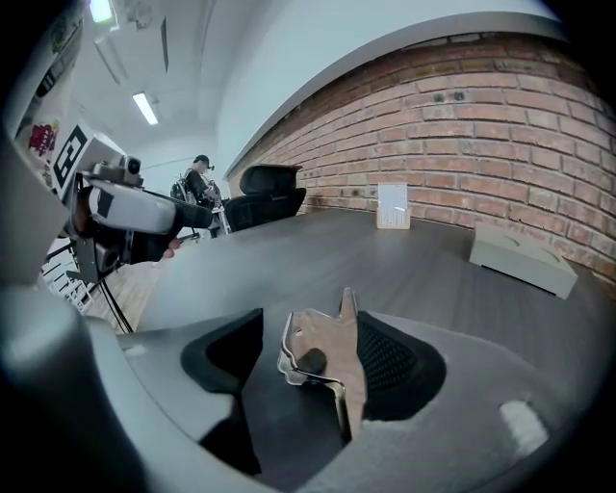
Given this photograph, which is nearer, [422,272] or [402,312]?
[402,312]

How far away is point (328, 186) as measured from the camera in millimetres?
811

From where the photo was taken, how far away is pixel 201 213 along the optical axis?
0.149 metres

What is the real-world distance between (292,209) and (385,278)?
75.1 cm

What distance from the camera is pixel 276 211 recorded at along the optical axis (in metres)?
0.777

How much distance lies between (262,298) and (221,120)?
131.69 inches

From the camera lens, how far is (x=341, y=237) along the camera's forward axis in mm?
394

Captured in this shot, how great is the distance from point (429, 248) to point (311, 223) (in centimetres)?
39.2

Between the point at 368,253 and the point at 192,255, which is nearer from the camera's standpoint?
the point at 368,253

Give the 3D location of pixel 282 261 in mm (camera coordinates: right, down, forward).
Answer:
(-55, 40, 304)

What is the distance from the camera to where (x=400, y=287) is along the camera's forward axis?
190 millimetres

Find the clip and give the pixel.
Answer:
[321, 361]

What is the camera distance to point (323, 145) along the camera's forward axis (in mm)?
731

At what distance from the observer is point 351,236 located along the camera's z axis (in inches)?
15.52

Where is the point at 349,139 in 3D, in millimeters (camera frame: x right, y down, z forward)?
(196, -492, 594)

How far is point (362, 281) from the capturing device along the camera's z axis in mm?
217

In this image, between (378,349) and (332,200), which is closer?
(378,349)

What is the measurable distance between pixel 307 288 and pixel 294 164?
103.0cm
